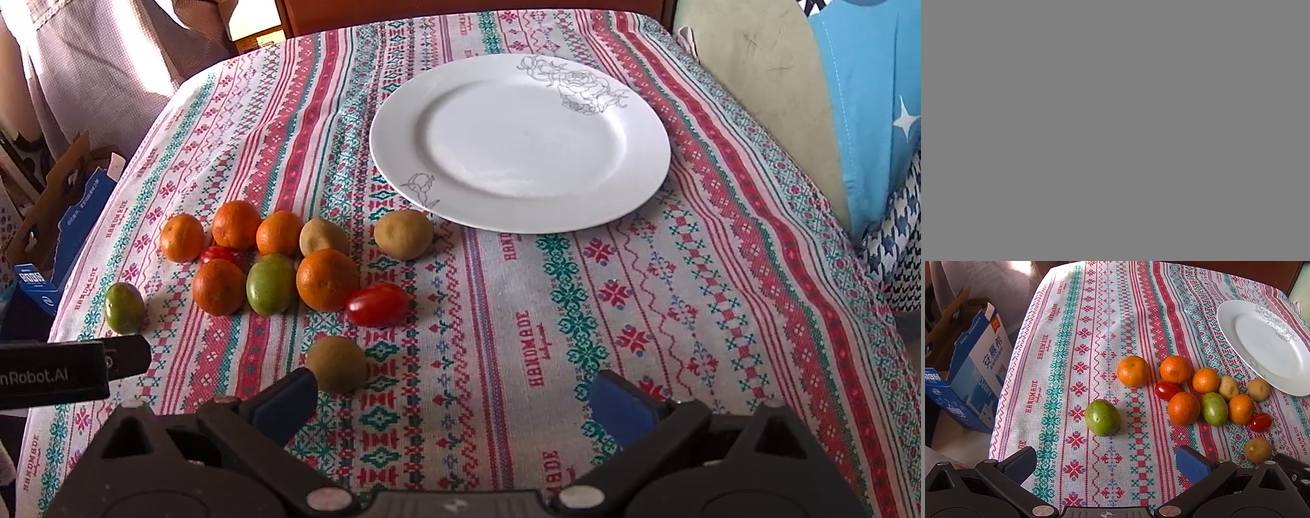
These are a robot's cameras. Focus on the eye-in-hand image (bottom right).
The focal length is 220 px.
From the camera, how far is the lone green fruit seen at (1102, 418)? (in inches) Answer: The lone green fruit seen at (1102, 418) sits about 7.1 inches away.
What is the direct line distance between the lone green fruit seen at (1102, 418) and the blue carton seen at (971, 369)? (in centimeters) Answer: Around 37.8 centimeters, point to point.
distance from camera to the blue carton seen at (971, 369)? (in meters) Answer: I'd say 0.403 meters.
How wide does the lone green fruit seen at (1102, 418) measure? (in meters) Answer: I'd put it at 0.029 meters.
